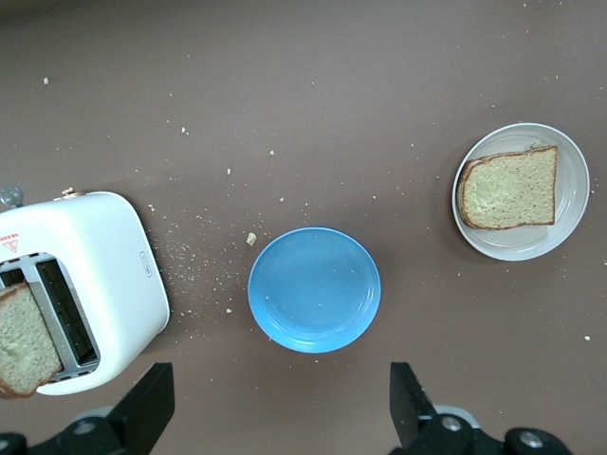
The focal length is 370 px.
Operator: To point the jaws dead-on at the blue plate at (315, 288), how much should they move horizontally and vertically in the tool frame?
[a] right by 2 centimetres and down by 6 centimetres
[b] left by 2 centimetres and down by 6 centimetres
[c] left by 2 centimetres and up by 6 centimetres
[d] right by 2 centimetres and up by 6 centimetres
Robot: [a]
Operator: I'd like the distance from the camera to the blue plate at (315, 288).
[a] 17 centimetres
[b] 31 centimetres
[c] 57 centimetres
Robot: [c]
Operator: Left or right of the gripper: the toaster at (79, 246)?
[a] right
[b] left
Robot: [b]
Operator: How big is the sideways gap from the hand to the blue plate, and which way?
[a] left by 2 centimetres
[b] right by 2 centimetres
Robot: [b]
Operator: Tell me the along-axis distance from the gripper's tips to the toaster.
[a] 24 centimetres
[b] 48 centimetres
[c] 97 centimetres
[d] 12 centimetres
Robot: [a]
